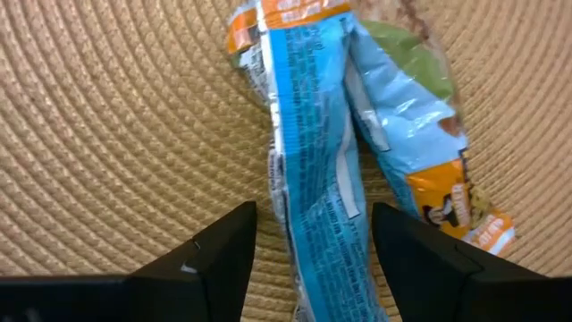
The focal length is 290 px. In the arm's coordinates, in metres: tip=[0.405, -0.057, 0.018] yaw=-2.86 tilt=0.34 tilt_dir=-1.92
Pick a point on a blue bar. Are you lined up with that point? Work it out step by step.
Blue bar: pixel (317, 197)
Spot straight below the gripper: (315, 214)
Gap right in the picture ≈ -0.006 m
Gap up in the picture ≈ 0.011 m
Picture right, in the arm's axes = (cos(yaw), sin(yaw)) = (cos(-2.86), sin(-2.86)) = (-0.961, -0.278)
Picture up, in the arm's axes = (-sin(yaw), cos(yaw)) = (0.278, -0.961)
Move = gap right · picture right + gap up · picture up = -0.006 · (-0.961, -0.278) + 0.011 · (0.278, -0.961) = (0.009, -0.009) m
New position = tip + move = (0.405, -0.057) + (0.009, -0.009) = (0.414, -0.066) m
Length of the move = √(0.009² + (-0.009)²) = 0.013 m
Lined up (within 0.02 m)? 0.013 < 0.02, so yes
